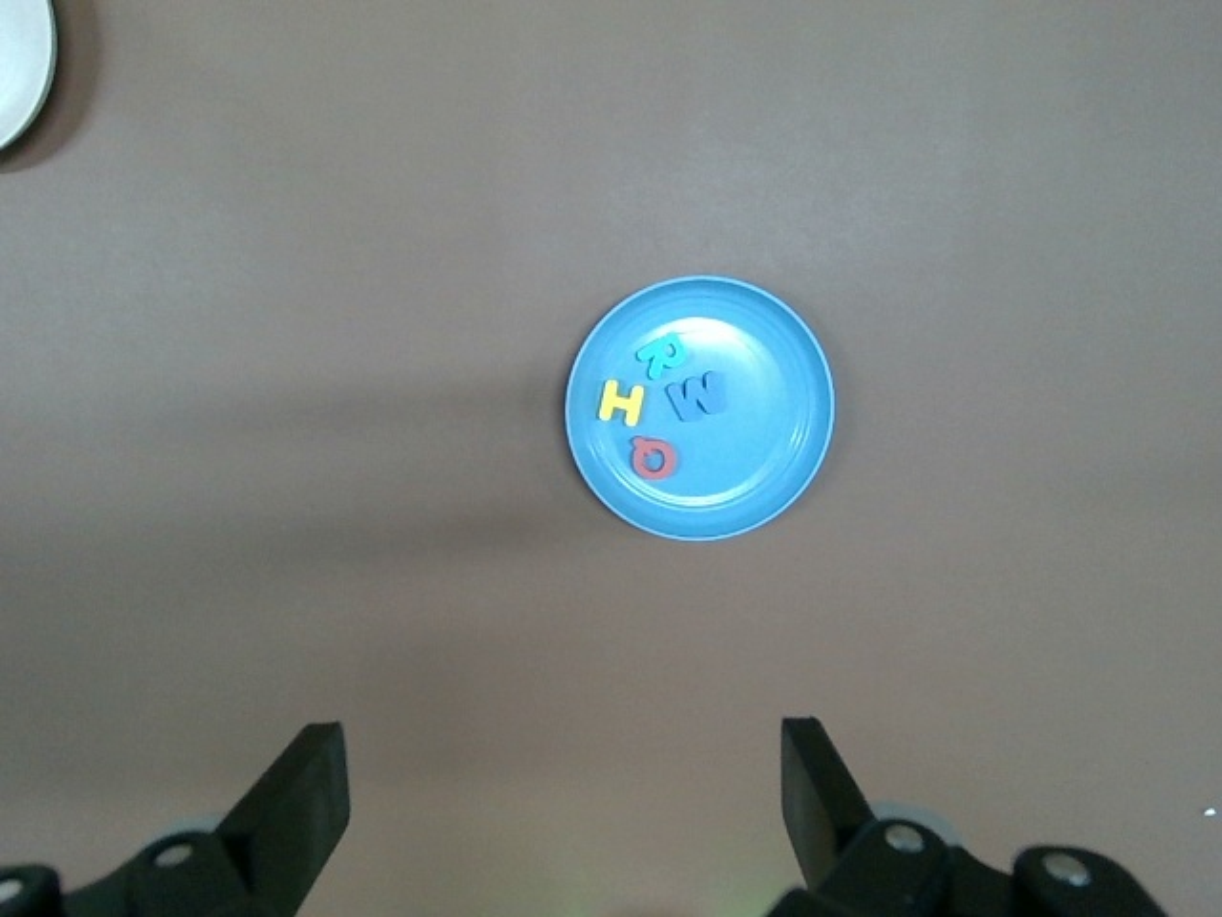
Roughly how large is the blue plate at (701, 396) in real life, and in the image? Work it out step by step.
True size ~ 19.7 cm
Edge pixels: (566, 408), (833, 408)
Size in the image = 833 - 566 = 267 px
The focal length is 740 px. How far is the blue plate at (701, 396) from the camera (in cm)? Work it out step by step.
Depth = focal length * true size / size in the image = 740 * 19.7 / 267 = 54.6 cm
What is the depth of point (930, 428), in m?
0.566
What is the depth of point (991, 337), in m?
0.550
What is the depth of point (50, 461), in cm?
58.5
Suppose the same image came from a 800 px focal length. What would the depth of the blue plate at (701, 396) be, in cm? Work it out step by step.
Depth = focal length * true size / size in the image = 800 * 19.7 / 267 = 59.0 cm
